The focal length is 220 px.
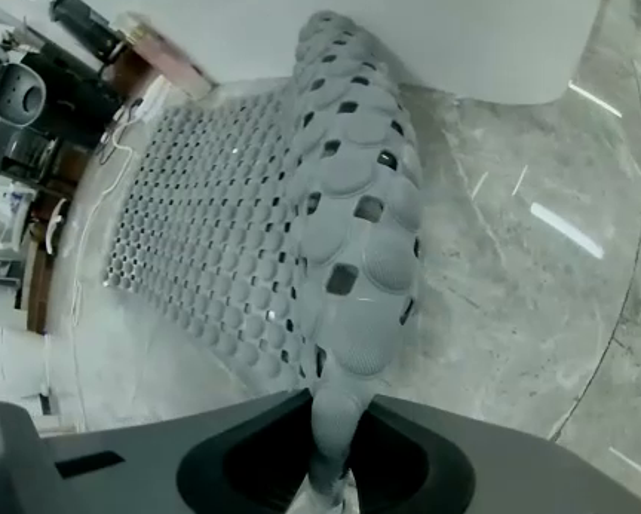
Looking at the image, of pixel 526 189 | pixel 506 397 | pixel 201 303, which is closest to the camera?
pixel 506 397

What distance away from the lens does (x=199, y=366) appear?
22.5 centimetres

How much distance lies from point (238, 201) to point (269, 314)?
12.3cm

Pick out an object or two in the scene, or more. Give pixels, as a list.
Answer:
- bath mat (352, 180)

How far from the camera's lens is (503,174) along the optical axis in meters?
0.145

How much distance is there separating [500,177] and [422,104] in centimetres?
11.0

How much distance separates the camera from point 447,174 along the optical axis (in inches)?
6.47

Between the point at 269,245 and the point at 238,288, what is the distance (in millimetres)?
56

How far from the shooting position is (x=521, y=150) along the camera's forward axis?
0.143m

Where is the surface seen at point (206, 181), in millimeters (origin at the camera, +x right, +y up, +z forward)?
(-144, 97, 270)

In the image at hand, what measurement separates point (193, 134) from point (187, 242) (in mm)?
237

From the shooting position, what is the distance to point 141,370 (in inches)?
11.05

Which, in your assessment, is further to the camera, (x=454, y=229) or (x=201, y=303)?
(x=201, y=303)

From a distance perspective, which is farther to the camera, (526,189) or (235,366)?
(235,366)

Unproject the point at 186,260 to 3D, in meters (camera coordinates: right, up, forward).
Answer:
(-0.157, -0.002, 0.246)

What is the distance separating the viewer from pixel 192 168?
29.7cm

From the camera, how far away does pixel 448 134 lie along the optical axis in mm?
174

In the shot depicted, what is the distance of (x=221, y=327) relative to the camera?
0.218m
